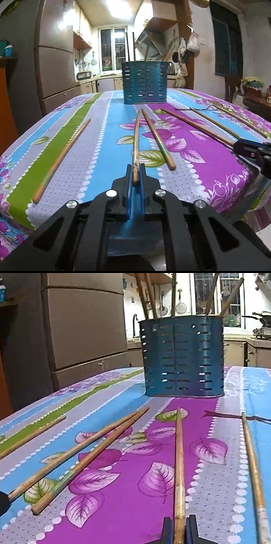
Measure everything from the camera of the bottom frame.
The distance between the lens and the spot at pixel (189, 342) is 0.37 m.
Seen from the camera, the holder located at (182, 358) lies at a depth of 0.38 m.
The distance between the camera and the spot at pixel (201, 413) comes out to 0.31 m.
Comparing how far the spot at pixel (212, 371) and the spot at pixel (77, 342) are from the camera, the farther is the spot at pixel (77, 342).
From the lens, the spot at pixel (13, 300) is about 0.87 m away.
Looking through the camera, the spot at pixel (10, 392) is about 1.07 m away.
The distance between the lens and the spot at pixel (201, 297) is 3.21 m.
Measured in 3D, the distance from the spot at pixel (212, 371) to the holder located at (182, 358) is 0.05 m.
